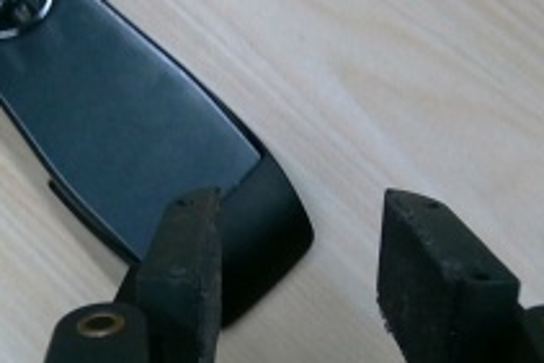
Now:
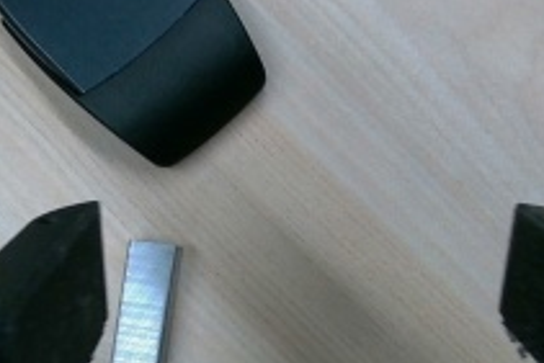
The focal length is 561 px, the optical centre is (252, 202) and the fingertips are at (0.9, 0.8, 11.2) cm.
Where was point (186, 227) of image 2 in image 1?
out of view
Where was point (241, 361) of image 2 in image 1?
out of view
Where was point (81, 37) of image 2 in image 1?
[137, 201]
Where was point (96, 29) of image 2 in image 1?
[153, 194]
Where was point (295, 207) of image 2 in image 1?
out of view
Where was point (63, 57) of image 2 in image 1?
[117, 220]
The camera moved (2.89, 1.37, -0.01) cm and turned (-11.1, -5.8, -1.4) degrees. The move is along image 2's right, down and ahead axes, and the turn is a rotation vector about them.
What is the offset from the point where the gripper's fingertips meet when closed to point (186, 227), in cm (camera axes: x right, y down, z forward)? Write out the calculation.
Same point in image 1: out of view, so can't triangulate
Estimated depth ≈ 15.4 cm
Right of the camera = (x - centre x) * depth / focal length = (186 - 252) * 15.4 / 561 = -1.8 cm
Down from the camera = (y - centre y) * depth / focal length = (227 - 202) * 15.4 / 561 = 0.7 cm
From the fingertips = (right, down, depth) - fingertips = (-1.8, 0.7, 15.4) - (0.9, 0.8, 11.2) = (-2.7, -0.1, 4.2) cm
Between the fingers? no
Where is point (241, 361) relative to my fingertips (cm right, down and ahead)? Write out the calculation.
Same point in image 1: out of view, so can't triangulate
Estimated depth ≈ 15.2 cm
Right of the camera = (x - centre x) * depth / focal length = (241 - 252) * 15.2 / 561 = -0.3 cm
Down from the camera = (y - centre y) * depth / focal length = (361 - 202) * 15.2 / 561 = 4.3 cm
From the fingertips = (right, down, depth) - fingertips = (-0.3, 4.3, 15.2) - (0.9, 0.8, 11.2) = (-1.2, 3.5, 4.0) cm
Between the fingers? no
